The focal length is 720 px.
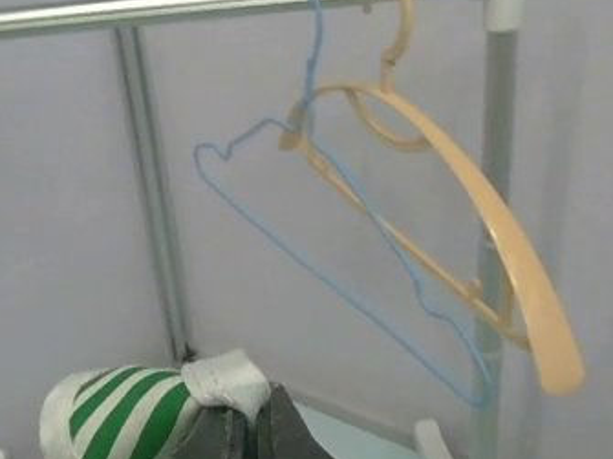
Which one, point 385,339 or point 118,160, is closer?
point 385,339

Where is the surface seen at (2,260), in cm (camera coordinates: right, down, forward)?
(-36.2, 3.6, 83.1)

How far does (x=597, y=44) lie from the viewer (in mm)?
613

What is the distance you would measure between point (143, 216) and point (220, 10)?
0.57m

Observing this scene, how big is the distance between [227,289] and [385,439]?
301 millimetres

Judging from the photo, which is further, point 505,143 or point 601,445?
point 601,445

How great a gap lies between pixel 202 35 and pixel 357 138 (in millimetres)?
228

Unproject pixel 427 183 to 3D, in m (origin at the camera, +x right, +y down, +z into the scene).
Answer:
(0.122, -0.045, 0.752)

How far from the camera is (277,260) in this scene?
36.35 inches

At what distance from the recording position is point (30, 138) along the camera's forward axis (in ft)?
2.73

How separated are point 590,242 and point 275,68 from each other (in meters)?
0.37

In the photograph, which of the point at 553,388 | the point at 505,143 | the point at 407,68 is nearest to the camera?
the point at 553,388

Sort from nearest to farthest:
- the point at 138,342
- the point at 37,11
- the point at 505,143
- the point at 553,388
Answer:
the point at 553,388
the point at 37,11
the point at 505,143
the point at 138,342

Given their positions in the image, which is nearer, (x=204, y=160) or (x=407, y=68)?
(x=407, y=68)

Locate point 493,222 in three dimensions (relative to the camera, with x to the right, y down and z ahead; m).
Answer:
(0.104, -0.003, 0.413)

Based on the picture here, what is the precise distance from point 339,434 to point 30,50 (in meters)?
0.59

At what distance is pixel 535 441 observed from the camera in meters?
0.79

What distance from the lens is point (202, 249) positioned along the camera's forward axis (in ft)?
3.29

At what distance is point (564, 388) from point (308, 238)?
515mm

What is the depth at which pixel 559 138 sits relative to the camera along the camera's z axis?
658 millimetres

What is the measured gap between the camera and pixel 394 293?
833 millimetres

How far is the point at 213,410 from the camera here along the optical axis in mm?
120

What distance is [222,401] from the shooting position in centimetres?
12.5
